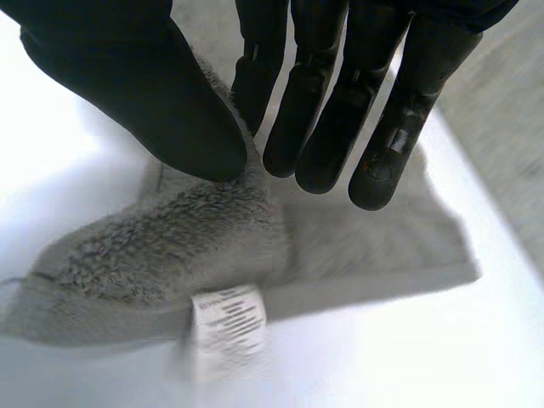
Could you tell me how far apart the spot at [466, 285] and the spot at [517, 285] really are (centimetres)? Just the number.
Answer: 13.4
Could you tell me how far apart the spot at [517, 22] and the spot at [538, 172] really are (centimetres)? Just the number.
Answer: 23.9
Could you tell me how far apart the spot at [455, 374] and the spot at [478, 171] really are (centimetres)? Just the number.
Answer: 36.9
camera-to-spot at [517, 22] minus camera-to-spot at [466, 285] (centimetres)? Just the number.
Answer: 11.2
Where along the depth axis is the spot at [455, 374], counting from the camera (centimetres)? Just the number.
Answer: 34.5
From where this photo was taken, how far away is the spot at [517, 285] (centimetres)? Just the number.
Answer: 47.9
